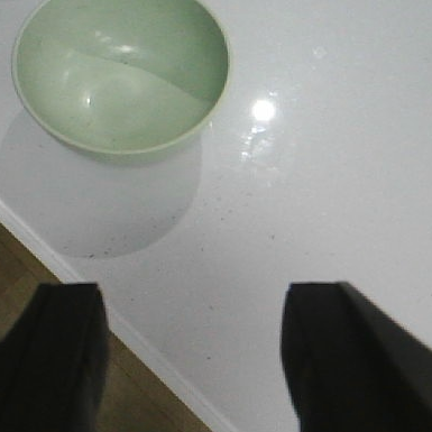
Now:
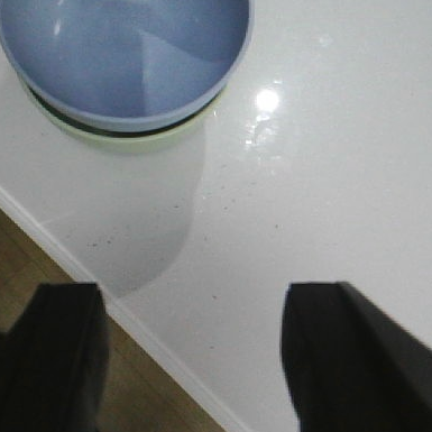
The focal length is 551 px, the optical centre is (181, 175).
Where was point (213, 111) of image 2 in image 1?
[209, 122]
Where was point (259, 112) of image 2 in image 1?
[255, 124]
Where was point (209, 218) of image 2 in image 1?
[205, 228]
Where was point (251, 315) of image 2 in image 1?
[248, 326]
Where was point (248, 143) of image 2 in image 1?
[244, 154]
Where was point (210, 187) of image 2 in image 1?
[207, 198]
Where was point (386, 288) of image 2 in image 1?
[381, 298]
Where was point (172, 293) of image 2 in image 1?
[169, 303]
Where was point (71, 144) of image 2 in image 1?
[68, 155]
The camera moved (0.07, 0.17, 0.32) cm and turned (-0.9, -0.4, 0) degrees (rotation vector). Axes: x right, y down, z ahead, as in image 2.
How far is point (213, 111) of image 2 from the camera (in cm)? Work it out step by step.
Match in image 1: (209, 122)
Lens distortion: small
With the camera's turn undone = (209, 122) rotated by (0.9, 0.4, 0) degrees = (213, 113)
Shift in y = 113 - 111 = 2 px, too small to triangulate
Depth ≈ 38.7 cm
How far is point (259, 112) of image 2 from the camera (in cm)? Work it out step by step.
Match in image 1: (255, 124)
Lens distortion: small
With the camera's turn undone = (255, 124) rotated by (0.9, 0.4, 0) degrees = (259, 115)
Shift in y = 115 - 112 = 3 px, too small to triangulate
Depth ≈ 38.8 cm
